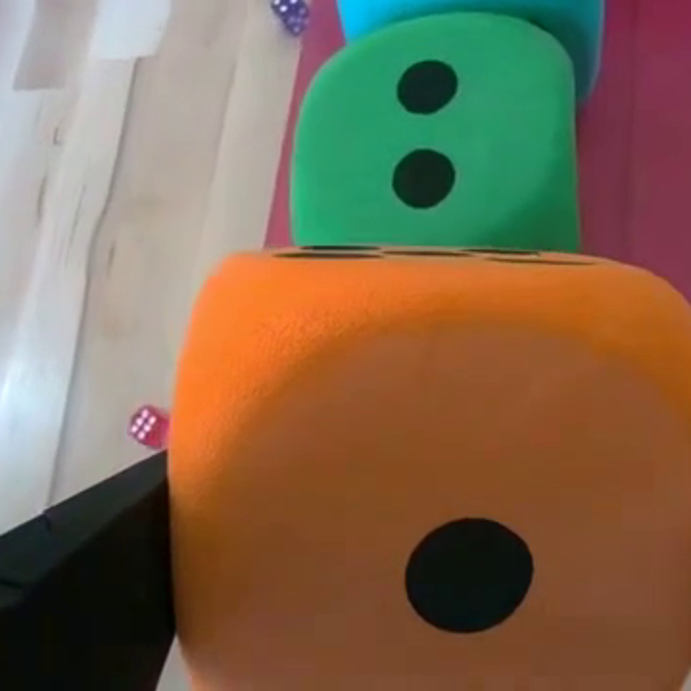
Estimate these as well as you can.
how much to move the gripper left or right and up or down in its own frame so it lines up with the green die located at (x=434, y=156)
0.003 m to the right, 0.048 m up
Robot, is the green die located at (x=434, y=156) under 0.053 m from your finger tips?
no
